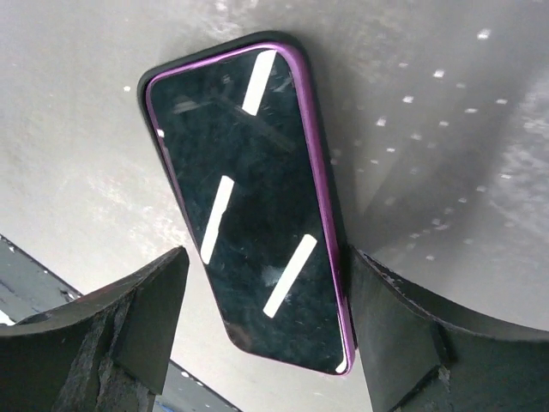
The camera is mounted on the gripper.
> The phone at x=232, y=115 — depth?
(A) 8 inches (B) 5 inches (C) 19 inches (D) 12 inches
(B)
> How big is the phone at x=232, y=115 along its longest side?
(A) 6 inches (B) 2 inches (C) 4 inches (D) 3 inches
(A)
